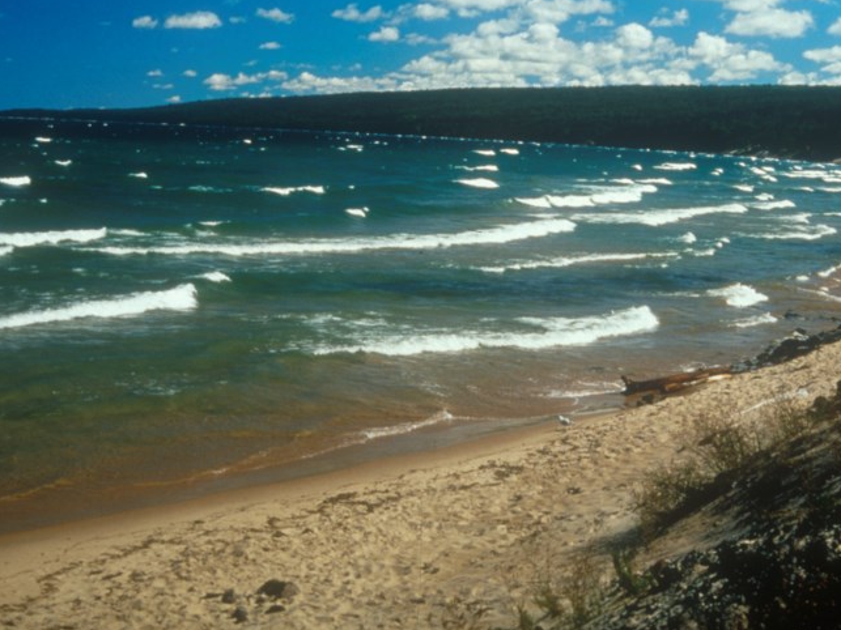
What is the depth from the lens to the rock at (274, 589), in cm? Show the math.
Edges: (256, 590), (297, 590)
True size parallel to the image plane ≈ 35.8 cm
Size in pixels = 297 − 256 = 41 px
Focal length ≈ 750 px
Depth = focal length × true size ÷ size in pixels = 750 × 35.8 ÷ 41 = 654.9 cm
